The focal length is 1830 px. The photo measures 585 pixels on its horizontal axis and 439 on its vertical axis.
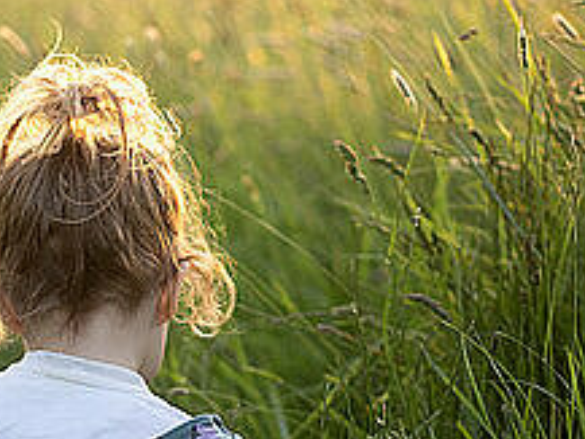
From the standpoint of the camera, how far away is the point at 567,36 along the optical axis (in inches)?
122

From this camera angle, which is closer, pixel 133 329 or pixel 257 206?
pixel 133 329

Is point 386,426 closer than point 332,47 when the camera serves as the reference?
Yes

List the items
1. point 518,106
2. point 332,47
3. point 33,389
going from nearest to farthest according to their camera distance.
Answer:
point 33,389 → point 518,106 → point 332,47

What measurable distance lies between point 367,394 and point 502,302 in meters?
0.35

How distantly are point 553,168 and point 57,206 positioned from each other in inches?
36.7

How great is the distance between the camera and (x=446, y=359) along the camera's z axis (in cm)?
295

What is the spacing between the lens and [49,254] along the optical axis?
238 cm

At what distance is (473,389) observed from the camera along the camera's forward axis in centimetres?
270

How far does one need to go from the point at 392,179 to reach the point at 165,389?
0.71 m

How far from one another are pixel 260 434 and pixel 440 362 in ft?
1.63

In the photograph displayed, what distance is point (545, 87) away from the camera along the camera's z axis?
2852 mm

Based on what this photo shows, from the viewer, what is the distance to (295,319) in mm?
3399

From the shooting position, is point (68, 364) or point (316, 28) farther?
point (316, 28)

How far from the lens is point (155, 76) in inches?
178

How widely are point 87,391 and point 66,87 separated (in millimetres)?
436

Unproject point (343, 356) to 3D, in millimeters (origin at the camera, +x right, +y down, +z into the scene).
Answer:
(93, 253, 3404)

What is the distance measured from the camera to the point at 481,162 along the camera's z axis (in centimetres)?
312

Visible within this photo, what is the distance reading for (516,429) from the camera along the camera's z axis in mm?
2620

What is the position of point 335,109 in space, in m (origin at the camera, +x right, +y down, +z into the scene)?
(0.10, -0.26, 4.29)

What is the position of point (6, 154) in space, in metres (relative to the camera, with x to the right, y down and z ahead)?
(-0.39, -0.09, 2.46)

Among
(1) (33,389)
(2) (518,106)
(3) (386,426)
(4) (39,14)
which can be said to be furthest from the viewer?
(4) (39,14)

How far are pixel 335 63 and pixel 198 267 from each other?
6.01ft
